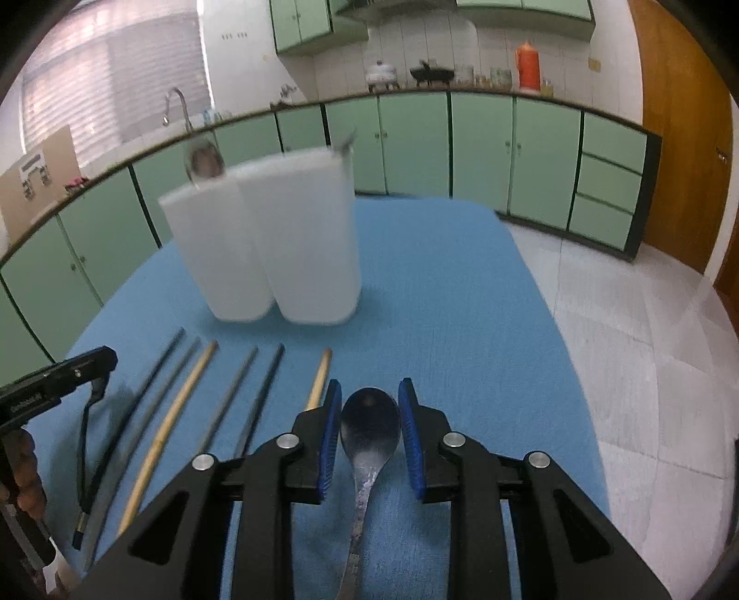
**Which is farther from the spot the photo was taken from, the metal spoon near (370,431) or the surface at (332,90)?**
the surface at (332,90)

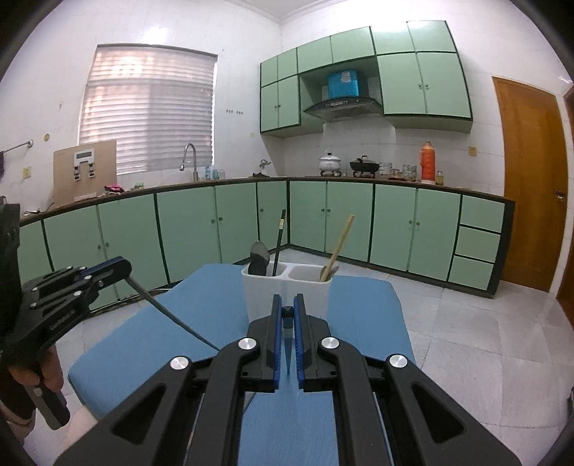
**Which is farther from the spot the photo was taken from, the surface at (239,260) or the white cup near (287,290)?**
the surface at (239,260)

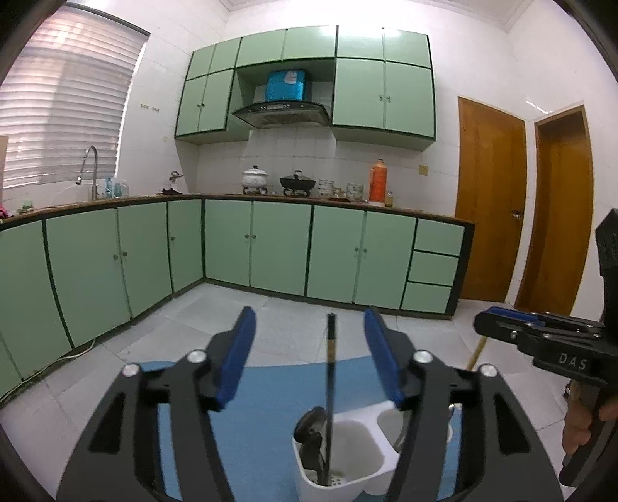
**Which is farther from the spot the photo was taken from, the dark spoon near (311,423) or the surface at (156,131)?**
the surface at (156,131)

